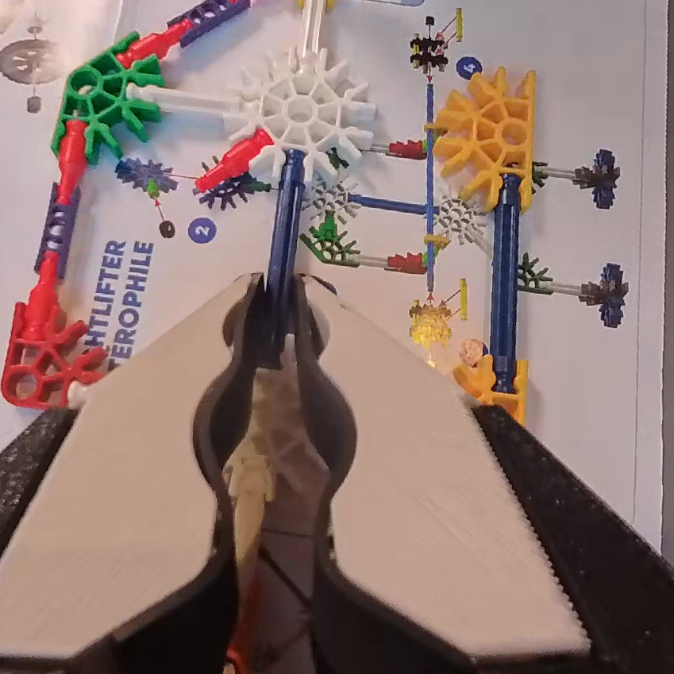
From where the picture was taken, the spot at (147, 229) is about 15.5 cm away.
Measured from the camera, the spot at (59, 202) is 14.9 cm away.
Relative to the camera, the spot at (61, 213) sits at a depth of 14.8 cm.
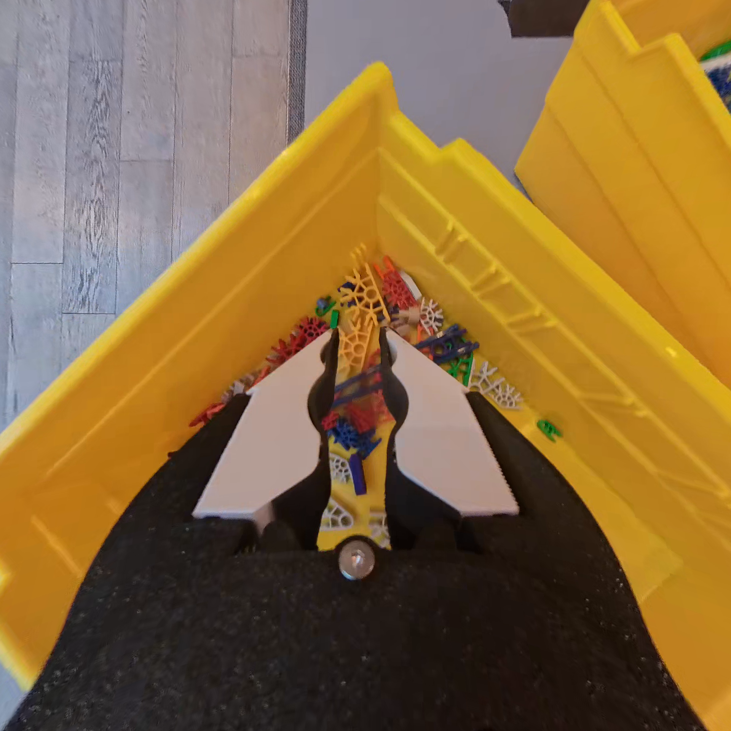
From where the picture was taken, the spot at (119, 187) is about 90.0 cm away.
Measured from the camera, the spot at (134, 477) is 16.5 cm away.
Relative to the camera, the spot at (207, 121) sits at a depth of 88.9 cm.
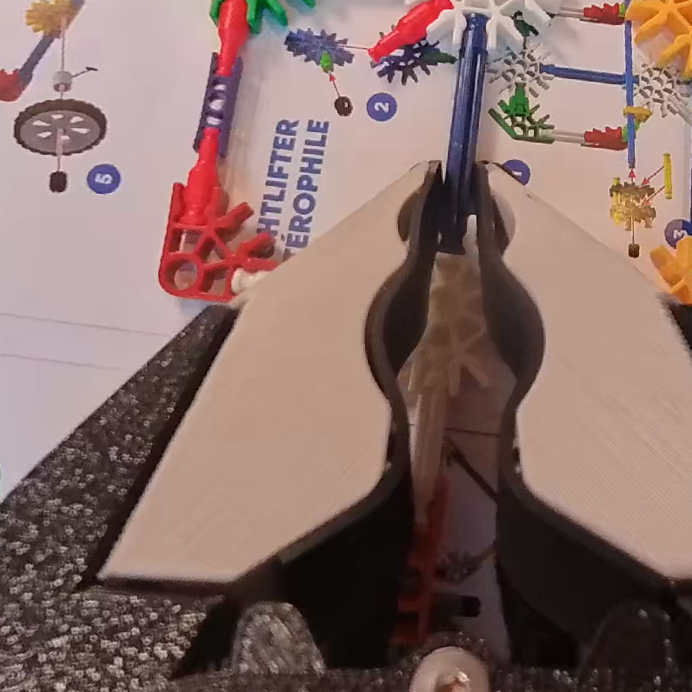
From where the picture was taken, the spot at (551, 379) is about 8.3 cm away.
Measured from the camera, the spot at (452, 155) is 14.5 cm away.
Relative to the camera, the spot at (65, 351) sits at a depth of 15.8 cm.
